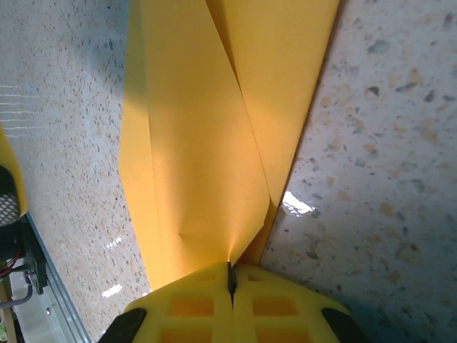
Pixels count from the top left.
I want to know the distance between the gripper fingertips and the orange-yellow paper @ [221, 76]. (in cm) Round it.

About 6 cm.

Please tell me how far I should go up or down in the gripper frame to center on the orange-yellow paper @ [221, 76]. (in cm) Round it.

Up by 6 cm.

